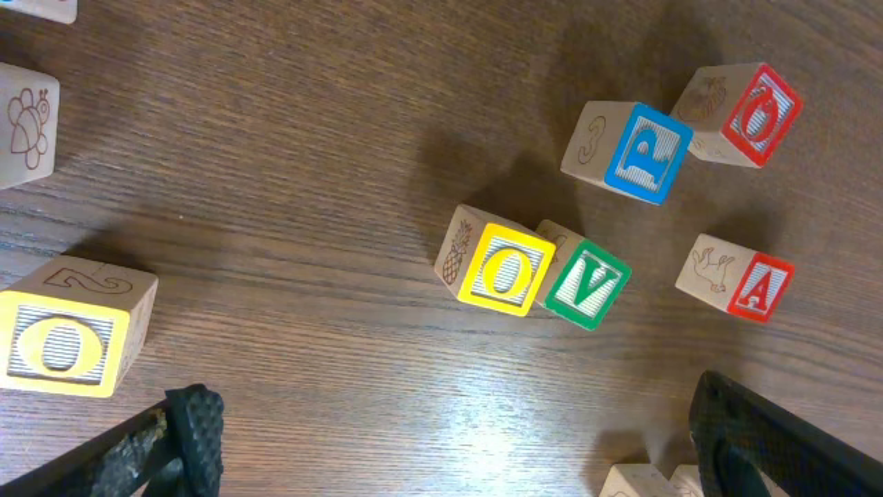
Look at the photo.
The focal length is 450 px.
**Please say distance from gripper finger tip until the block at pixel (x=75, y=309).**
107 mm

**Is the small cube at pixel (x=731, y=276) less than 90 mm away from the gripper tips or not?**
no

